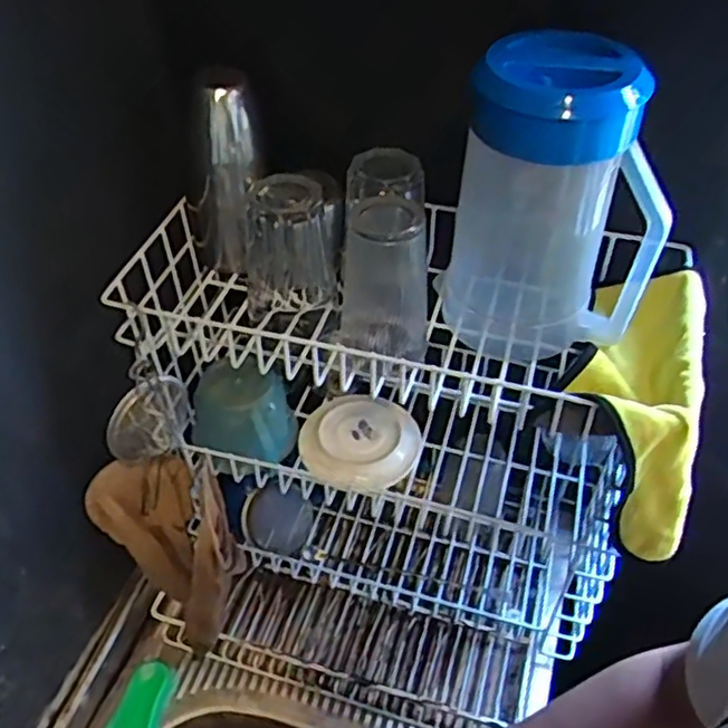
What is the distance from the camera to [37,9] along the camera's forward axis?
1.945ft

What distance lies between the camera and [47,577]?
0.706 meters

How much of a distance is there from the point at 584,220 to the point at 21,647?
25.91 inches

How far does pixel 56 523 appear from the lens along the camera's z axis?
70.1 centimetres

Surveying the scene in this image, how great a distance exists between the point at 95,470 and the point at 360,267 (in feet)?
1.106

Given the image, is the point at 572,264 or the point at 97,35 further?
the point at 572,264

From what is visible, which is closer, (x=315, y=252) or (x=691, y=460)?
(x=691, y=460)

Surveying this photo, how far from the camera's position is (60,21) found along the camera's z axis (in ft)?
1.964

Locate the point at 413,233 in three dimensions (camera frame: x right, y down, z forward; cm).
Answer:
(3.7, -9.8, 54.9)

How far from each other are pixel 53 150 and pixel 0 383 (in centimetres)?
23.1

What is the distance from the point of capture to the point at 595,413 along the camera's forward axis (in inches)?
21.97

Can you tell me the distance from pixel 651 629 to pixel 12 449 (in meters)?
0.856

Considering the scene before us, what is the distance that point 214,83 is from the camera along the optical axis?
2.050ft

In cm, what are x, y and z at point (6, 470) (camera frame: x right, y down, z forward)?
(-30.2, 9.0, 61.6)

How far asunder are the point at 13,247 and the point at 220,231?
0.614 feet

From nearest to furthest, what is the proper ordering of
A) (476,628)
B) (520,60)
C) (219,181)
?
(520,60), (219,181), (476,628)

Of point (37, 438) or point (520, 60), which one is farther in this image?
point (37, 438)

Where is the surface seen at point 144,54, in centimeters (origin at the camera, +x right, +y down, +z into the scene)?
(-18.4, -26.0, 61.1)

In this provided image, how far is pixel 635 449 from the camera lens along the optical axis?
542 millimetres

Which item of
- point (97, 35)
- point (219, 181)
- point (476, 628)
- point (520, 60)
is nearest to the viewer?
point (520, 60)

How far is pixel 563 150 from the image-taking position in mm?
502

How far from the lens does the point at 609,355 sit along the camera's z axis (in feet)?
2.099

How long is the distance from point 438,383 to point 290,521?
41.3cm
